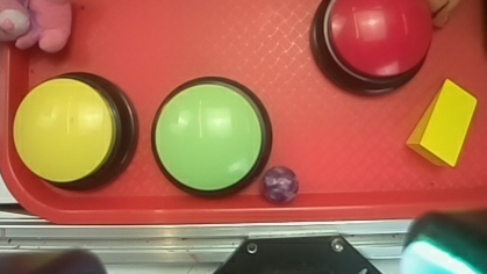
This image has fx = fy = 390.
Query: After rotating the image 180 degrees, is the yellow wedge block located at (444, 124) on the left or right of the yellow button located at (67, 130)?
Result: Left.
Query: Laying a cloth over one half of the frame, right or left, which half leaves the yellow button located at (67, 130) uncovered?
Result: Right.
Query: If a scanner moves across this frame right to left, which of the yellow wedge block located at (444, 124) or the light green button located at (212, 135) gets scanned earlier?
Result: The yellow wedge block.
